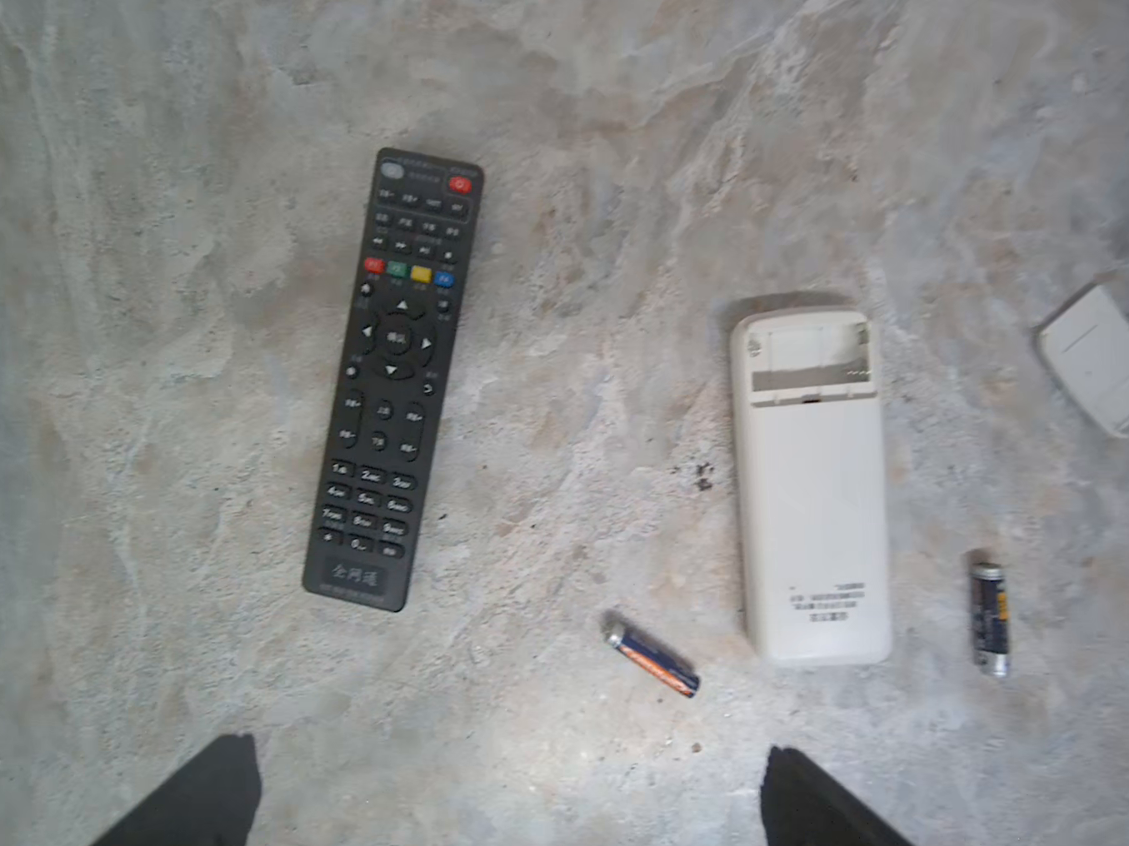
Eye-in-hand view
Question: Looking from the camera, where would a wedge on the white remote near (811, 509) stop it from drifting sideways into the darker battery near (990, 621), right or left?
Answer: right

Question: Would you be wrong to say the white remote near (811, 509) is in neither the centre nor the right of the picture?
Answer: yes

Question: If this image had been mistakenly mirrored left-to-right, on which side of the black remote near (394, 380) would the darker battery near (990, 621) appear, right or left?
Answer: left

Question: Viewed upside down, would the black remote near (394, 380) look lower in the photo than the orange-striped battery near (652, 659)?
Answer: yes

Question: In standard image pixel coordinates, would the check x(the black remote near (394, 380)) > x(the orange-striped battery near (652, 659)) pass?
Answer: no

